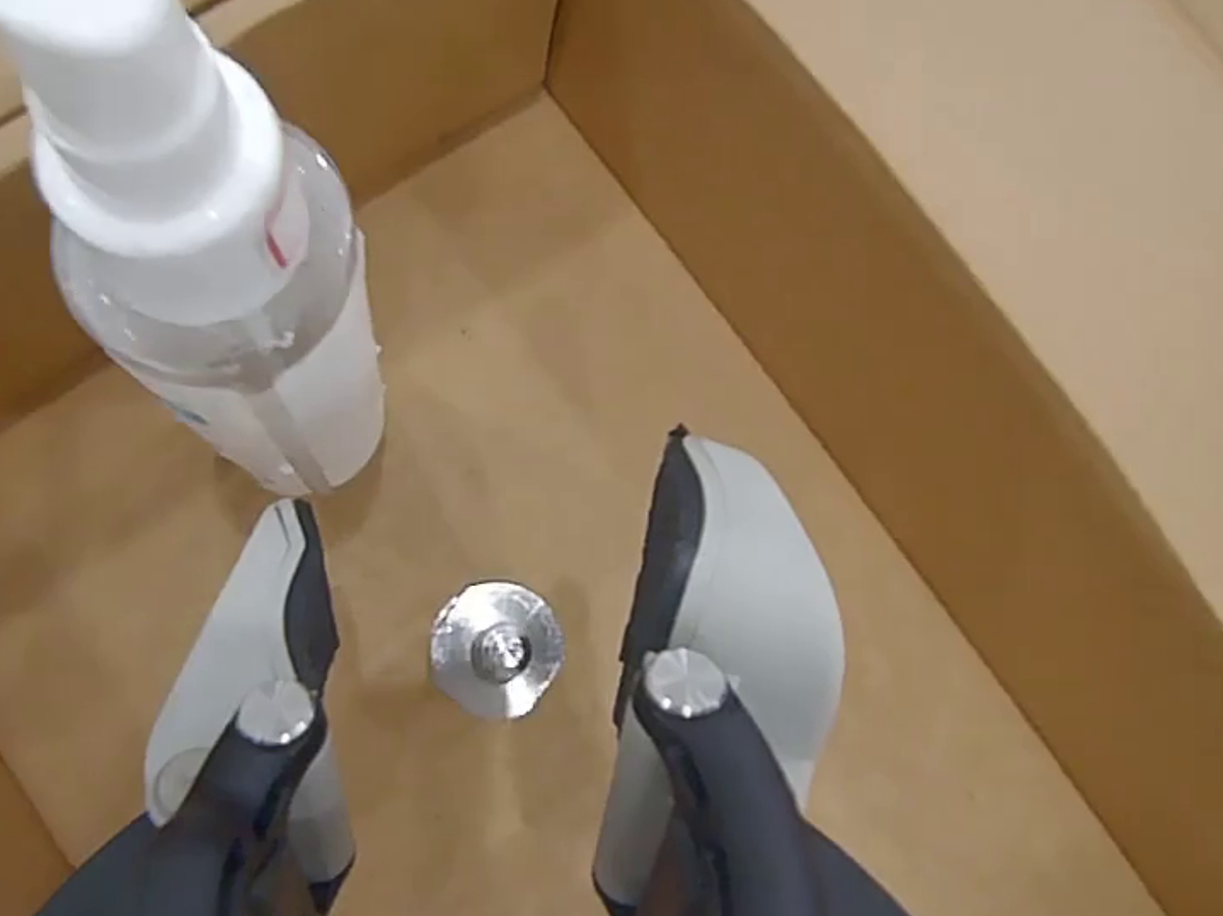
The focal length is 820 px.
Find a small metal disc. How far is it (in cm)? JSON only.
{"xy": [498, 641], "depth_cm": 19.7}
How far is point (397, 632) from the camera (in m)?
0.197
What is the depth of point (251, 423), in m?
0.131
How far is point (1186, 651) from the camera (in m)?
0.155
